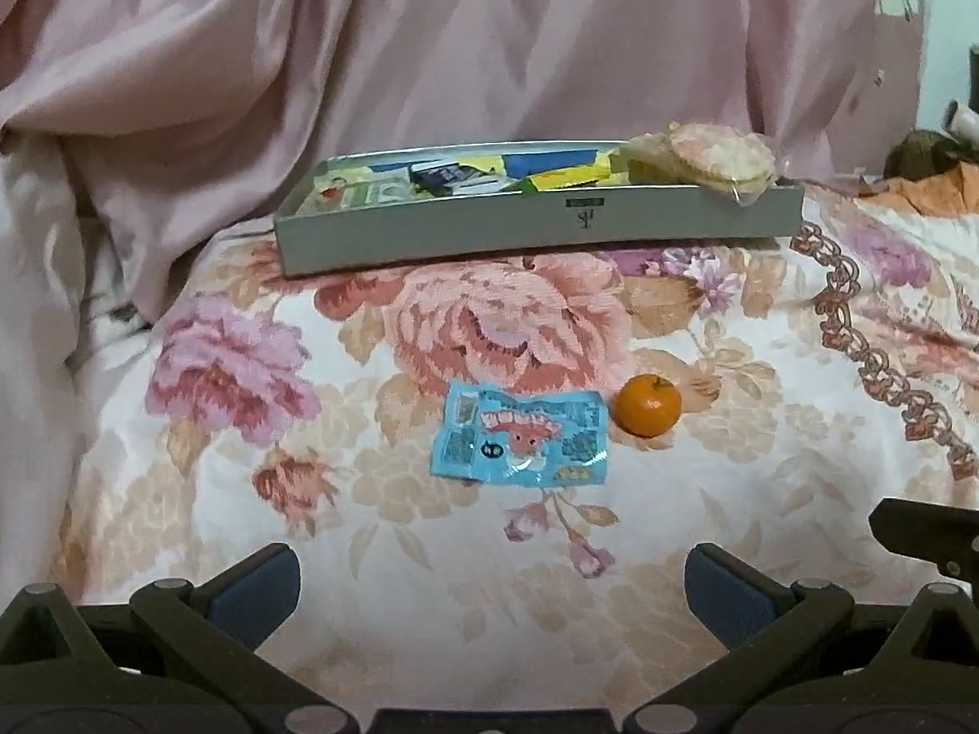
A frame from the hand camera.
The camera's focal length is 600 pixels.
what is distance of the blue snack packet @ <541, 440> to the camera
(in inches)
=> 12.1
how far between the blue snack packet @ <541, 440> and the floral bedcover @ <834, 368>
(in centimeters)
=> 22.7
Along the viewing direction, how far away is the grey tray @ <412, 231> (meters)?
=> 0.330
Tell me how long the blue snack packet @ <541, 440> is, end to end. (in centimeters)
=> 8.8
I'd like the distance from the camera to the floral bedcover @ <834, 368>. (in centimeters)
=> 37.0
